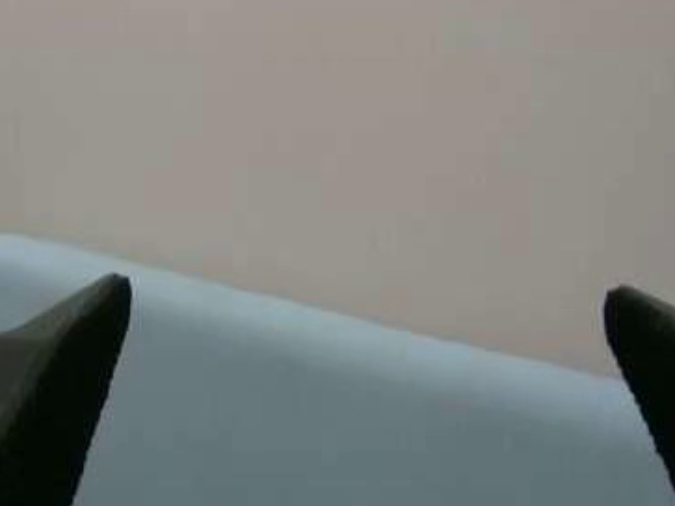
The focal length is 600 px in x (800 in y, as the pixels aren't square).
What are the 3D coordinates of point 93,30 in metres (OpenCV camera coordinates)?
(-0.409, -0.279, 1.013)

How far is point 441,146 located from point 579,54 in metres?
0.187

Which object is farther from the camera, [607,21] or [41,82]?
[41,82]

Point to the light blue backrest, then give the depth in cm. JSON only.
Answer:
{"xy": [343, 469], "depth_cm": 73.9}

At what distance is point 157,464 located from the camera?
0.829 meters

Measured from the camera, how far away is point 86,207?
1031mm

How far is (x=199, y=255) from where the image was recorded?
0.958 metres

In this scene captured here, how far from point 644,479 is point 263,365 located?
1.476 feet

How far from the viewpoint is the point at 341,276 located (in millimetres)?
880

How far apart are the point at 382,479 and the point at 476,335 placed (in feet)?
0.671

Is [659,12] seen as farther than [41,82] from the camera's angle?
No

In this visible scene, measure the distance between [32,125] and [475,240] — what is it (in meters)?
0.786

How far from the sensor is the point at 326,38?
34.55 inches

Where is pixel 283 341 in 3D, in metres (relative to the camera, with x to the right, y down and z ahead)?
(-0.069, 0.086, 0.769)

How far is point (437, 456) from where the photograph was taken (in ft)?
2.301

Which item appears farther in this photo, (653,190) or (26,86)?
(26,86)

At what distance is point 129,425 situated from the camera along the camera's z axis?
84.6cm

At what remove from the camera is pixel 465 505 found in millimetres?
690
